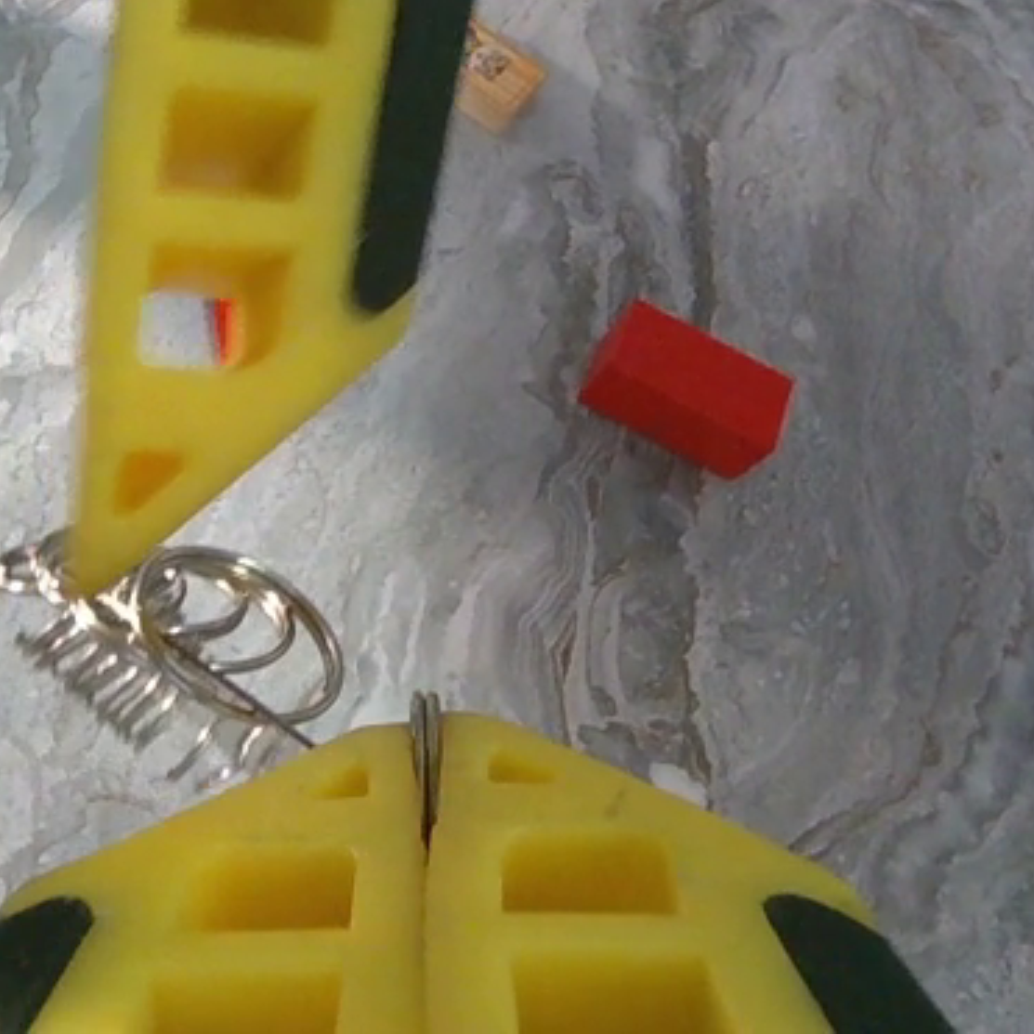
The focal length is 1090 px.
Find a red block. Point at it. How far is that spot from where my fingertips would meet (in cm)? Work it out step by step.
Where the fingertips would meet: pixel (425, 778), depth ≈ 9.3 cm
Red block: pixel (684, 386), depth ≈ 34.5 cm
Ahead = object depth − fingertip depth = 34.5 − 9.3 = 25.2 cm
Right of the fingertips ≈ 8.5 cm
Down from the fingertips ≈ -2.9 cm
Straight-line distance = √(ahead² + right² + down²) = √(25.2² + 8.5² + (-2.9)²) = 26.8 cm
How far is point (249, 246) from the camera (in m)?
0.083
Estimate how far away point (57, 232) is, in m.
0.349
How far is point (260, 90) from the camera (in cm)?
7.9
